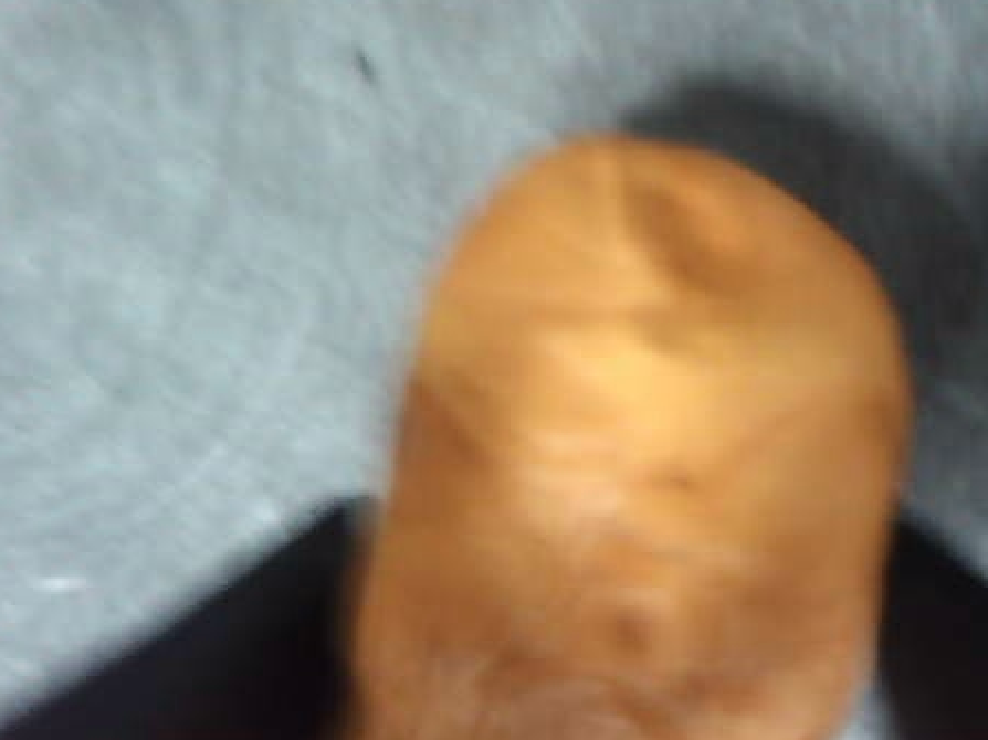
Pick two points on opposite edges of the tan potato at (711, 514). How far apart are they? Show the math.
Real size ≈ 4.6 cm
Opposite edges: (396, 461), (888, 545)
Size in pixels = √((888 − 396)² + (545 − 461)²) = 499 px
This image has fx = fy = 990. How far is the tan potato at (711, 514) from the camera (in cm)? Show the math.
Depth = focal length × real size ÷ size in pixels = 990 × 4.6 ÷ 499 = 9.1 cm
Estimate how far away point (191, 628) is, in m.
0.088
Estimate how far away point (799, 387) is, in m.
0.087
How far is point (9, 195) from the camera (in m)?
0.151
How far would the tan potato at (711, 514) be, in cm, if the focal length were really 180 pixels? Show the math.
Depth = focal length × real size ÷ size in pixels = 180 × 4.6 ÷ 499 = 1.7 cm
